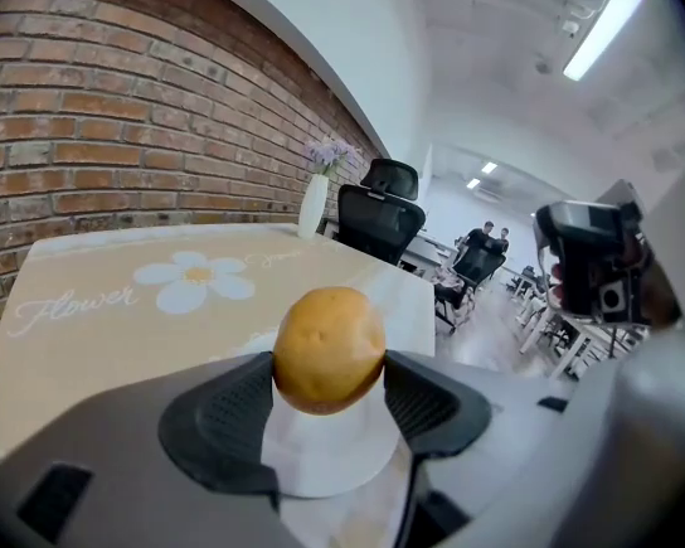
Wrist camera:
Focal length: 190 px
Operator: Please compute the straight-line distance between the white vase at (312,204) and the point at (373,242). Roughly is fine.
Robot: roughly 62 centimeters
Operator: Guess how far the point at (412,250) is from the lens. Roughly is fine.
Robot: roughly 116 centimeters
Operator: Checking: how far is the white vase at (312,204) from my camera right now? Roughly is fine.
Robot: roughly 57 centimeters
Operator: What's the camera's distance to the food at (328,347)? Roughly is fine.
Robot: roughly 8 centimeters
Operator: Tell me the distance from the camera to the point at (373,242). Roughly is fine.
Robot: roughly 112 centimeters
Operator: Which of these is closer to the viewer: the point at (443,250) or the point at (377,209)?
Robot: the point at (377,209)
